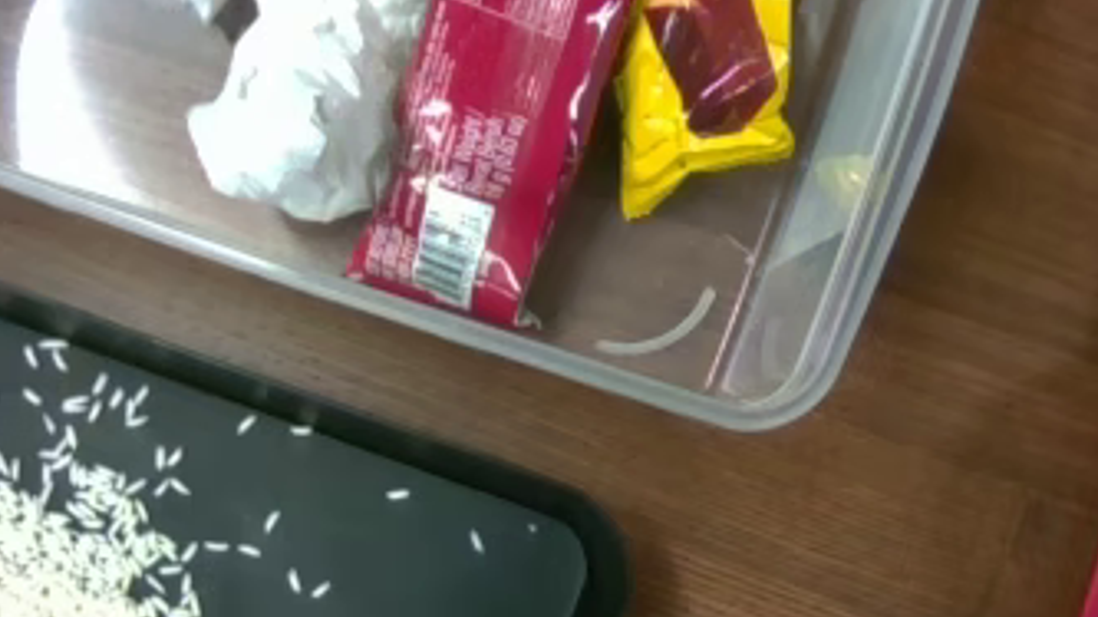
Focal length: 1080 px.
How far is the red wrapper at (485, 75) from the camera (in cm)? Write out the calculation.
Physical span ≈ 4.5 cm
Endpoints: (418, 50), (591, 115)
Apparent span = √((591 − 418)² + (115 − 50)²) = 185 px
Depth = focal length × physical span / apparent span = 1080 × 4.5 / 185 = 26.3 cm
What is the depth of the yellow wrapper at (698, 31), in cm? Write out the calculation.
Physical span ≈ 4.0 cm
Endpoints: (639, 23), (789, 44)
Apparent span = √((789 − 639)² + (44 − 23)²) = 151 px
Depth = focal length × physical span / apparent span = 1080 × 4.0 / 151 = 28.6 cm
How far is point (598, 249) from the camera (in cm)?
31.1
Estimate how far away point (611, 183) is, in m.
0.31
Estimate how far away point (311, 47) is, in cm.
25.1
